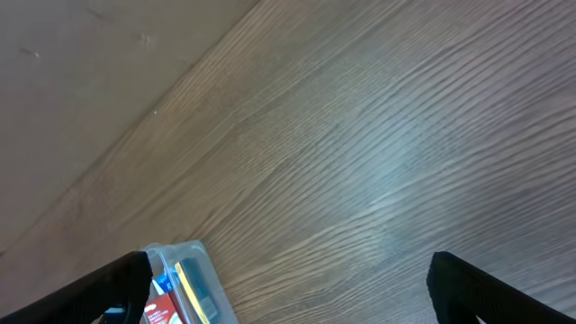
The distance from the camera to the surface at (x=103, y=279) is 7.4 cm.
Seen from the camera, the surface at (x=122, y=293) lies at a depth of 8.1 cm.
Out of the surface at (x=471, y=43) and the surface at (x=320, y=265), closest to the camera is the surface at (x=471, y=43).
